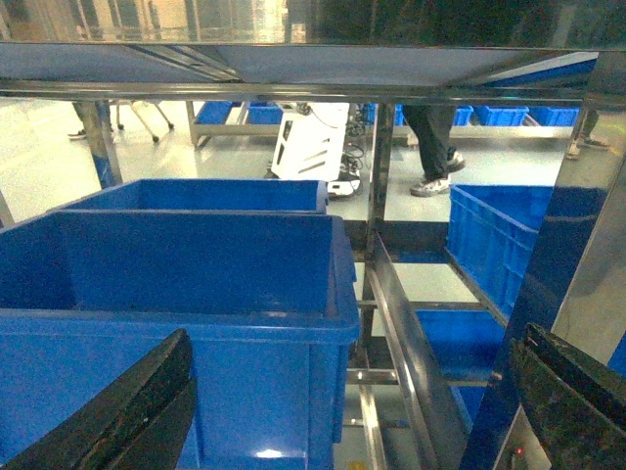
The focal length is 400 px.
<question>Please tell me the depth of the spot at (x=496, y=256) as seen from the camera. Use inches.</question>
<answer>27.4 inches.</answer>
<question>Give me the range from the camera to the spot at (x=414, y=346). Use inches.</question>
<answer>22.1 inches.</answer>
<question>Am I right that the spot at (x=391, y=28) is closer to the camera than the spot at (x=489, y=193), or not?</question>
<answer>Yes.</answer>
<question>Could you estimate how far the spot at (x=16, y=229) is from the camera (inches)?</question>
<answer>21.5 inches.</answer>
